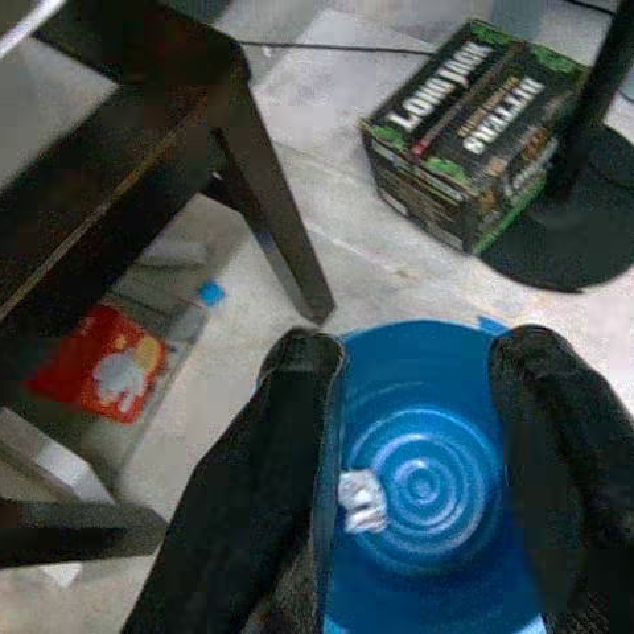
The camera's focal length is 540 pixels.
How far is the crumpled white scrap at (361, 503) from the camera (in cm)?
59.4
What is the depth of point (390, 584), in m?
0.566
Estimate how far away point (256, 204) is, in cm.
45.6
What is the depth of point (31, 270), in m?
0.288
